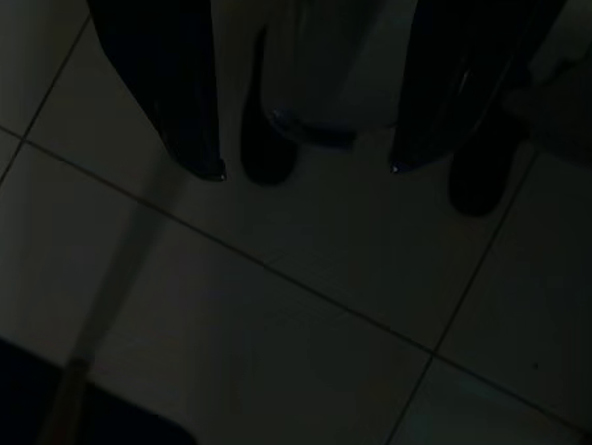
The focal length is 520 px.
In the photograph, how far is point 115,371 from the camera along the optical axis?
66.2 cm

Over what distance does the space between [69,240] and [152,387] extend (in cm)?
21.7

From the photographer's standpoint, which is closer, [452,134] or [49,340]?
[452,134]

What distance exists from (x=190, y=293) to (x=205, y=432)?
185mm

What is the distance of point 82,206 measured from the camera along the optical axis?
25.84 inches

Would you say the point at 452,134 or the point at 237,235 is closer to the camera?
the point at 452,134

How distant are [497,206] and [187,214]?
0.405 m

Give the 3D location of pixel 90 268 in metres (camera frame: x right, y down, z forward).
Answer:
(-0.263, 0.059, 0.657)

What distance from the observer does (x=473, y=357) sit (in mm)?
711

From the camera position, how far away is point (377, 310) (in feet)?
2.286

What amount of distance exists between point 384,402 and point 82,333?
406 mm

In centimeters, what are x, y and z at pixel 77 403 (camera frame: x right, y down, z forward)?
(-24.3, 20.0, 56.4)

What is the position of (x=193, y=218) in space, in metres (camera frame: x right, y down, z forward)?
(-0.133, -0.005, 0.671)

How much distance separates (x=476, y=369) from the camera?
0.713m

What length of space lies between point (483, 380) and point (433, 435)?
0.099 metres

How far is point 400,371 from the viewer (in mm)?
703

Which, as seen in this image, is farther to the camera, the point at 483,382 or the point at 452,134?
the point at 483,382

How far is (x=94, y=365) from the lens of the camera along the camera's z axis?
25.94 inches

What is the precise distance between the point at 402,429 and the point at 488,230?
288mm

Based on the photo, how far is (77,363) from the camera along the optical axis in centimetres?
64.1

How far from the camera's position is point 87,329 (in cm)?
65.7
